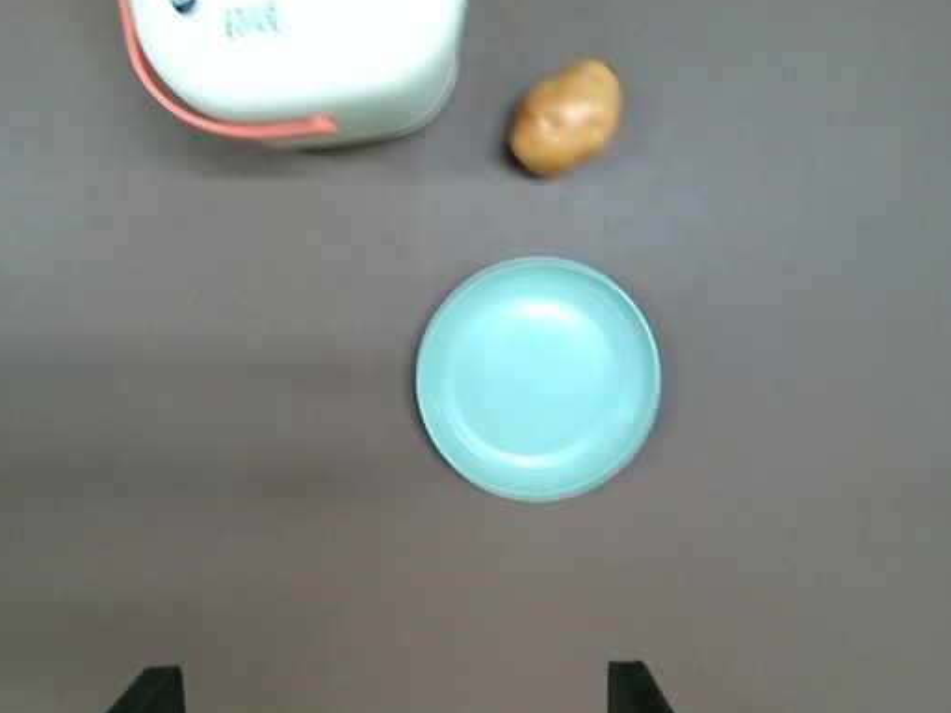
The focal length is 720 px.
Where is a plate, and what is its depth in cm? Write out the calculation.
Pixel: (537, 366)
Edge pixels: (416, 378), (660, 378)
Span in the image = 660 - 416 = 244 px
Physical span: about 20.3 cm
Depth = focal length * physical span / span in the image = 720 * 20.3 / 244 = 59.9 cm
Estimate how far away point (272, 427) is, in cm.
62.7
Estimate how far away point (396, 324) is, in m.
0.607
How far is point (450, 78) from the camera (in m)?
0.502
